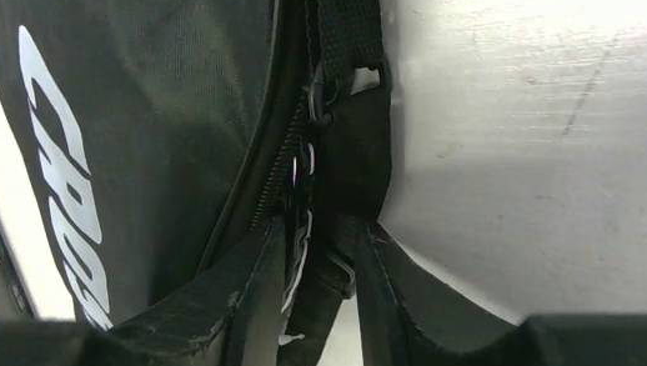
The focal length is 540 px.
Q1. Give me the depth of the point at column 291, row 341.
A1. About 20.6 cm from the camera.

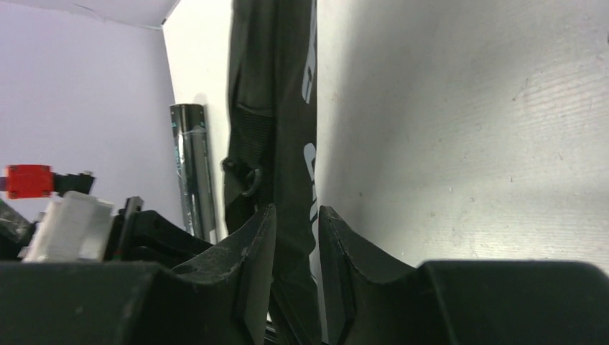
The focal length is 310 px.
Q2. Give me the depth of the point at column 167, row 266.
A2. About 22.6 cm from the camera.

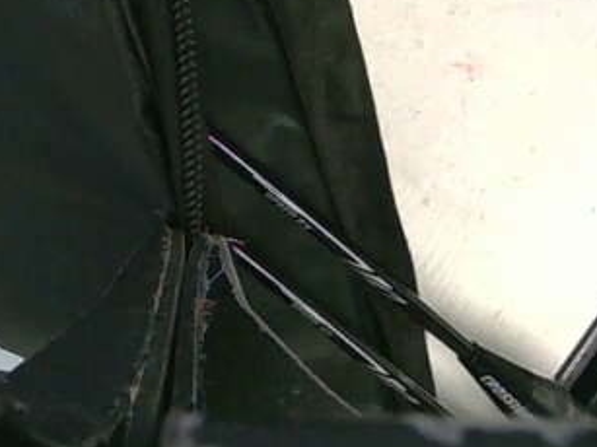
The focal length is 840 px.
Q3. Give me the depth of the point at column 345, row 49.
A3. About 29.1 cm from the camera.

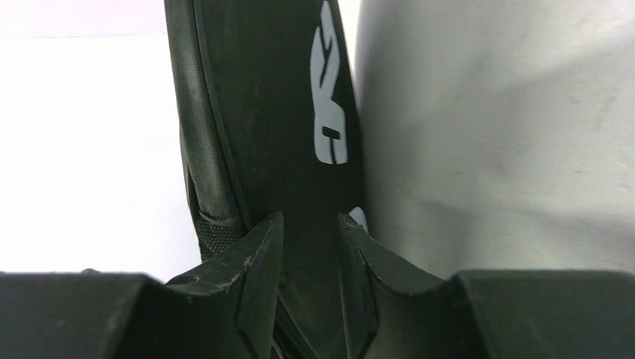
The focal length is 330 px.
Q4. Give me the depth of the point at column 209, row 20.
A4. About 13.5 cm from the camera.

